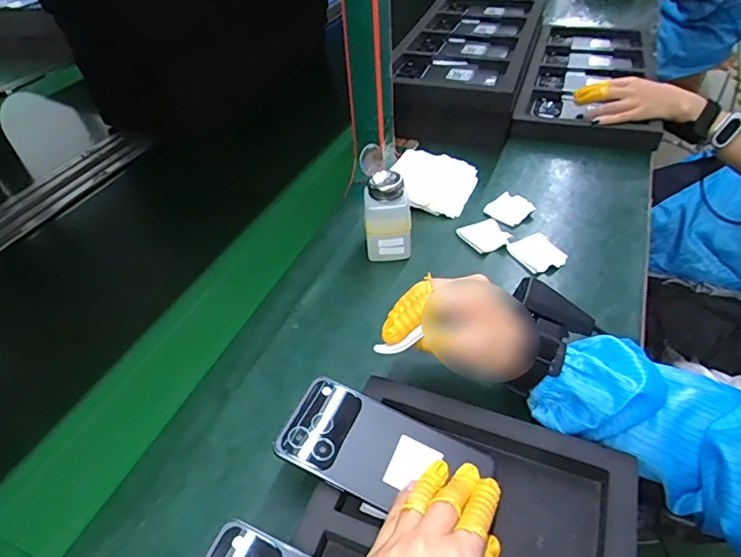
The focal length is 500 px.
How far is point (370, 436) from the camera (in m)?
0.38
